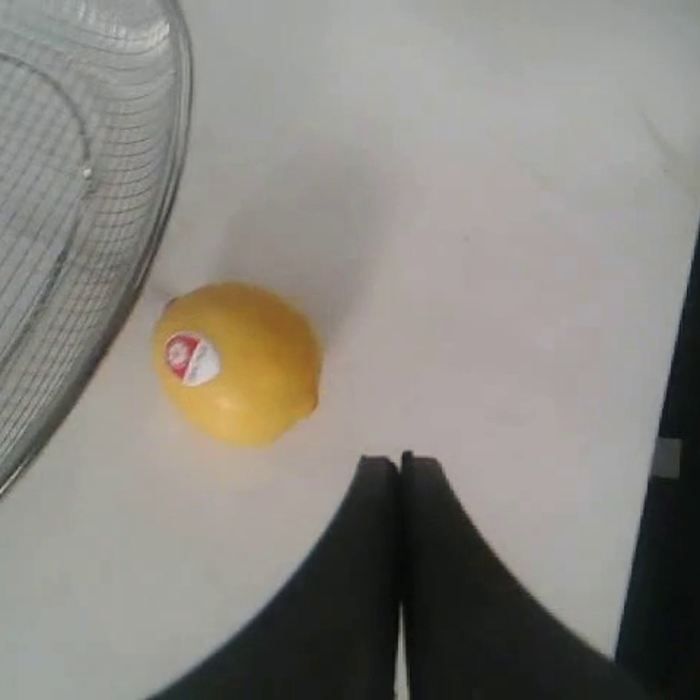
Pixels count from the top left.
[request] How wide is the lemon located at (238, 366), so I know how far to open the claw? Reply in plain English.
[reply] Side to side, the width of the lemon located at (238, 366) is about 0.059 metres.
